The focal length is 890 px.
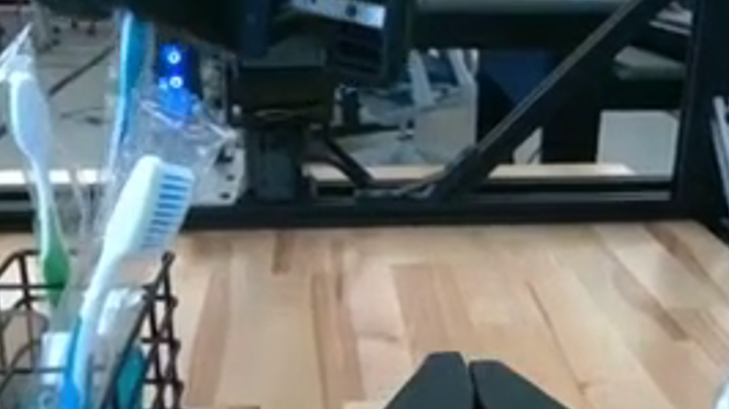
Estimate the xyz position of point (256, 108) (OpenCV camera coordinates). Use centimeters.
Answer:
(-10.2, -9.0, 85.2)

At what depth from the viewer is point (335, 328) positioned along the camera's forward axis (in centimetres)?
71.4

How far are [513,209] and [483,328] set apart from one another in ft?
0.875

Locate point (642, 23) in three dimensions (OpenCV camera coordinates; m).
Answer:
(0.256, -0.166, 0.816)

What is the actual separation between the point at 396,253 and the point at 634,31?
1.011ft

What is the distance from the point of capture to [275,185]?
0.911 metres

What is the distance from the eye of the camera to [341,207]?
3.023ft

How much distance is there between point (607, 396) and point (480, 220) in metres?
0.380

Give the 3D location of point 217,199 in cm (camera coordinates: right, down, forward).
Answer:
(-14.8, -0.5, 90.7)

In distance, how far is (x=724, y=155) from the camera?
864 mm

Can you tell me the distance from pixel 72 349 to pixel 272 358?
1.070ft

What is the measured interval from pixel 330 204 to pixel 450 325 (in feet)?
0.799

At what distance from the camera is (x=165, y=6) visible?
1.278ft

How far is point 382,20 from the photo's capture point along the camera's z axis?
422mm

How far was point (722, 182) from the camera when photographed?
89.9 centimetres

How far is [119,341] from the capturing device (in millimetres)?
347

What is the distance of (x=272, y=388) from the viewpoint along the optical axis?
0.615 m
